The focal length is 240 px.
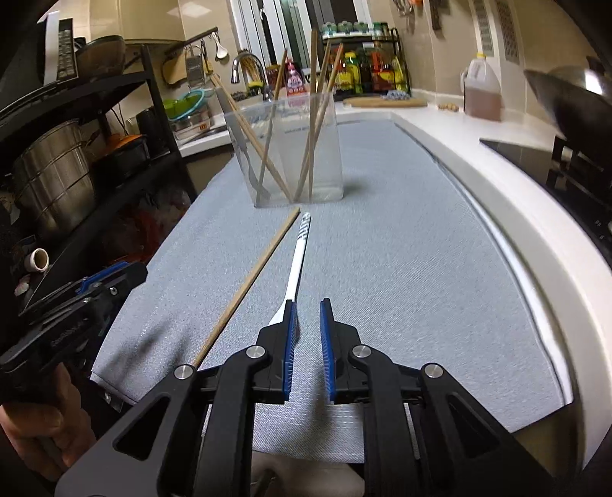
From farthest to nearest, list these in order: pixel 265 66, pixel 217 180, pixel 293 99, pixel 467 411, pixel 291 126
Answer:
pixel 265 66, pixel 217 180, pixel 291 126, pixel 293 99, pixel 467 411

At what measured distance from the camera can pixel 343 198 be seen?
329 mm

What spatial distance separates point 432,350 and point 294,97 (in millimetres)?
294

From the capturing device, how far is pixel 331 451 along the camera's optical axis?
0.105m

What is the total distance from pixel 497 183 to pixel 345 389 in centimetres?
28.5

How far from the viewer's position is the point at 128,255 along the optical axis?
641 millimetres

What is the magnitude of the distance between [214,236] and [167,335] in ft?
0.521

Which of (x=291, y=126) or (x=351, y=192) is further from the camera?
(x=351, y=192)

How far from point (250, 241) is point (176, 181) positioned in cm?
77.4

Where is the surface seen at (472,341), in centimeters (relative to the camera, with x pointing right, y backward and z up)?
(13.0, -13.9, -7.1)

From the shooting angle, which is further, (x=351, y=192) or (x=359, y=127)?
(x=359, y=127)

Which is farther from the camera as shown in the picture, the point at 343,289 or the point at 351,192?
the point at 351,192

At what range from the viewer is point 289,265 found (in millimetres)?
244

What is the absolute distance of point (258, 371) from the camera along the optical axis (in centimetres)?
7.1

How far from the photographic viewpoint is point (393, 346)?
0.156 metres

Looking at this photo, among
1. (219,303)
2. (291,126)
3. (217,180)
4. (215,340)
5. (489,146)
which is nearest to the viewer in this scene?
(215,340)

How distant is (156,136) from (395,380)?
1134 mm

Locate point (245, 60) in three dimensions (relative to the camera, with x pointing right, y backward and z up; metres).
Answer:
(-0.304, -0.872, 0.963)

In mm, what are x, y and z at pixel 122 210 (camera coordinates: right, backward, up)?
(-615, -603, 134)

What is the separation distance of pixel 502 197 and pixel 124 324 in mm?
465

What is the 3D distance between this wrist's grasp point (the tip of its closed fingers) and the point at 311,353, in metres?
0.056

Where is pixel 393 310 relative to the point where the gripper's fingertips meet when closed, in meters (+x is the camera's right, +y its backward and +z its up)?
(0.072, -0.051, -0.013)

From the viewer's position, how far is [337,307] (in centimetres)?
19.3

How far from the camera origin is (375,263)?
0.733 ft

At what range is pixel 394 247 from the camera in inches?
9.26

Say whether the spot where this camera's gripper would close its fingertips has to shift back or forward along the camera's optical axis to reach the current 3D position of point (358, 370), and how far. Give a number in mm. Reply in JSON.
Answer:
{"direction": "back", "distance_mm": 57}

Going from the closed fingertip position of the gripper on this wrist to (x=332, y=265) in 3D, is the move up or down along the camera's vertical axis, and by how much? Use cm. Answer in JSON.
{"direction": "up", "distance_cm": 2.1}
